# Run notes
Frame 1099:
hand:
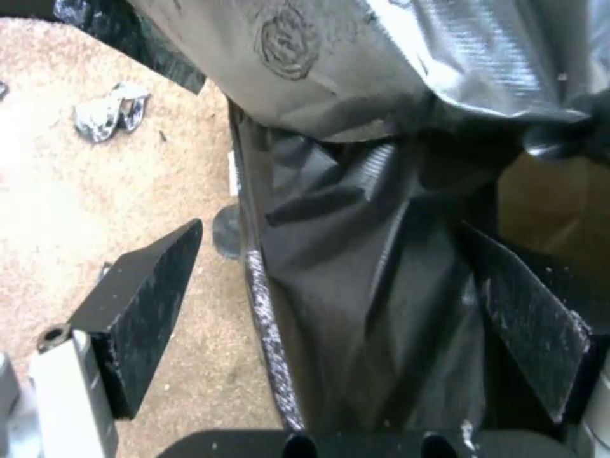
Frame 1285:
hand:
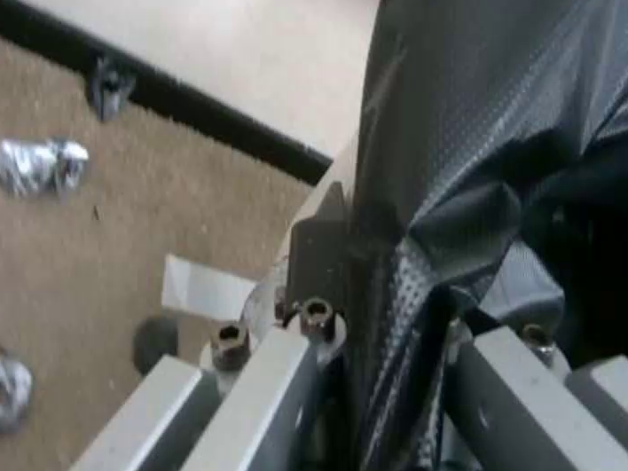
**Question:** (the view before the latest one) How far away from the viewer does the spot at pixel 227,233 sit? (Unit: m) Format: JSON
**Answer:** {"estimate_m": 0.405}

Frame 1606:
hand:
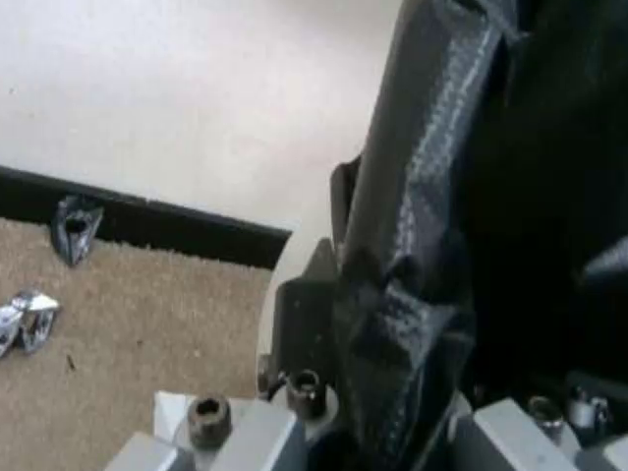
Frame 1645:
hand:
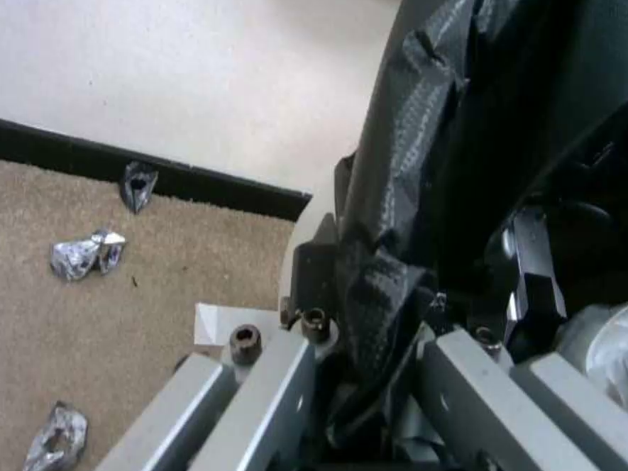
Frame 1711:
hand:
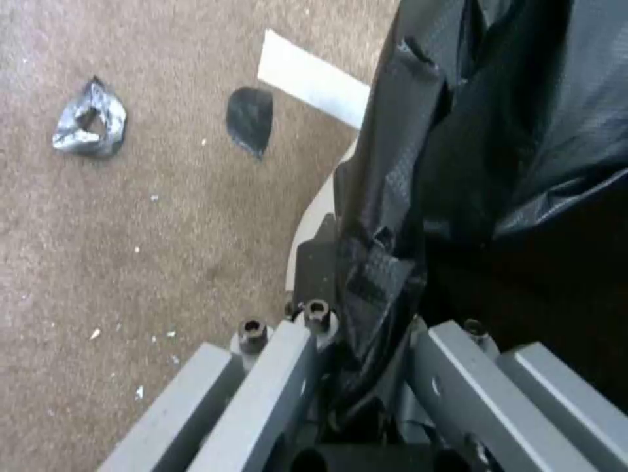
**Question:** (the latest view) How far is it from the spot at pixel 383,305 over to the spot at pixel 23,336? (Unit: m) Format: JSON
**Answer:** {"estimate_m": 0.312}

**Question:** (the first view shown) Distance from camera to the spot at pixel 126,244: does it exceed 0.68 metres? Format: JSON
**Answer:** {"estimate": false}

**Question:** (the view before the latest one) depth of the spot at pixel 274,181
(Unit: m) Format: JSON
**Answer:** {"estimate_m": 0.622}

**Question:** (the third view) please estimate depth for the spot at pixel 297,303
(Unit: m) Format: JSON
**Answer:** {"estimate_m": 0.125}

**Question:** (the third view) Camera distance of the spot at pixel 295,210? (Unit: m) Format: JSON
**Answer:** {"estimate_m": 0.619}

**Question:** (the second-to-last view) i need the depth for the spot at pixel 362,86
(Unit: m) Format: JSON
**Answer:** {"estimate_m": 0.525}

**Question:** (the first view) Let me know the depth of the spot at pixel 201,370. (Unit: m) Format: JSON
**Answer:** {"estimate_m": 0.351}

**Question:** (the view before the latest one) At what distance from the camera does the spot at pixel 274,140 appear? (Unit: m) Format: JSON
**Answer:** {"estimate_m": 0.568}

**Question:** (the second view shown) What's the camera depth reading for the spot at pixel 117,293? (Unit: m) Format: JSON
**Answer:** {"estimate_m": 0.498}

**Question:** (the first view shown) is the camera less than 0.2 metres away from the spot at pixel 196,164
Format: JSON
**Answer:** {"estimate": false}

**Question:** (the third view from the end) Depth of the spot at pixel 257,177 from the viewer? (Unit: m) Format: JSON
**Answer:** {"estimate_m": 0.580}

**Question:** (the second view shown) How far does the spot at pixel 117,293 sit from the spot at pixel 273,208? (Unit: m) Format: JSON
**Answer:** {"estimate_m": 0.248}

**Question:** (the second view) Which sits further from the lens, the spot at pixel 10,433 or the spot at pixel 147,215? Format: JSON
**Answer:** {"estimate": "spot at pixel 147,215"}

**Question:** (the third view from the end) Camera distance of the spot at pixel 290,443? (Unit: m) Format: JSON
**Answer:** {"estimate_m": 0.087}

